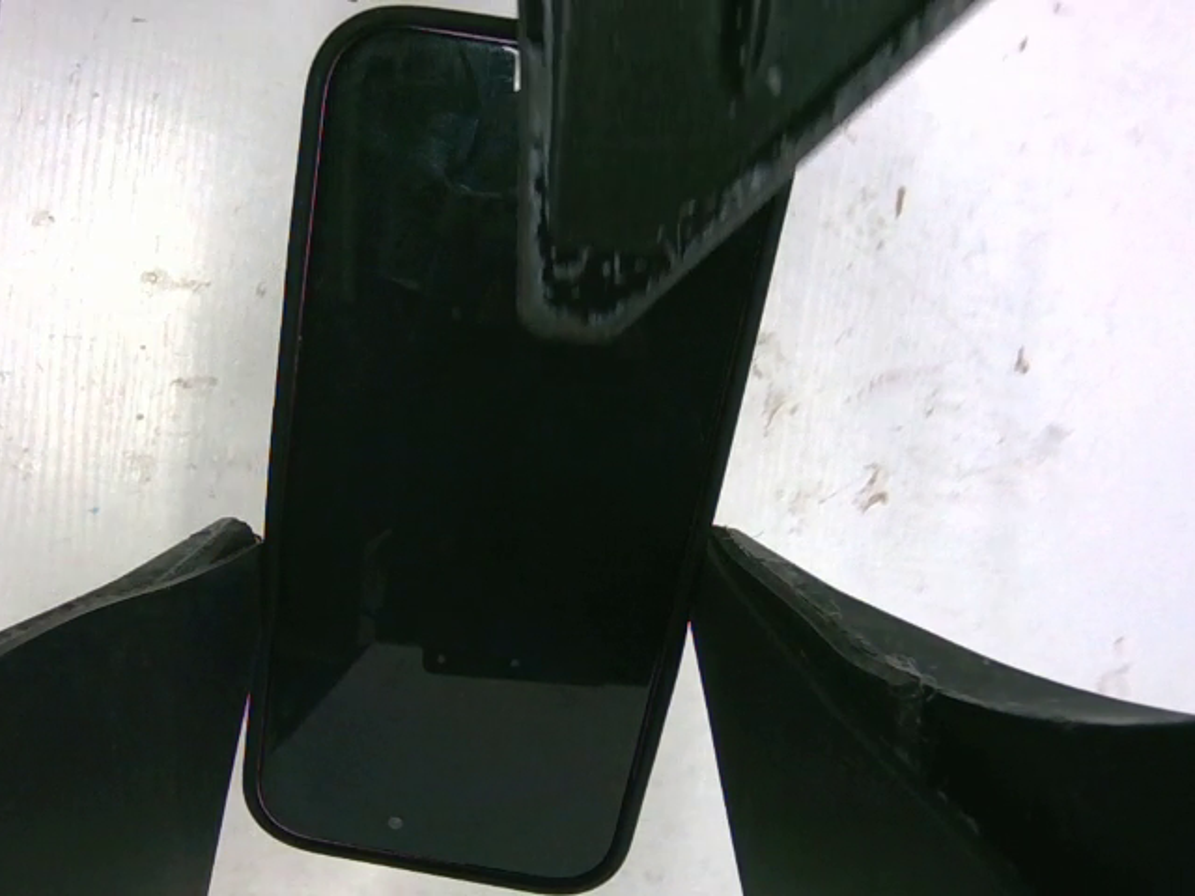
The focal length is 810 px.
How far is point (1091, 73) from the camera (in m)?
0.36
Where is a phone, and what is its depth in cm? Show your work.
Location: (499, 462)
Opposite edges: (275, 410), (717, 492)
Apparent span = sqrt((717 - 275)**2 + (492 - 410)**2) = 450 px
True span ~ 7.3 cm
Distance = focal length * true span / apparent span = 810 * 7.3 / 450 = 13.1 cm
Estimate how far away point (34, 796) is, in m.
0.08
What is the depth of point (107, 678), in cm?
9.1
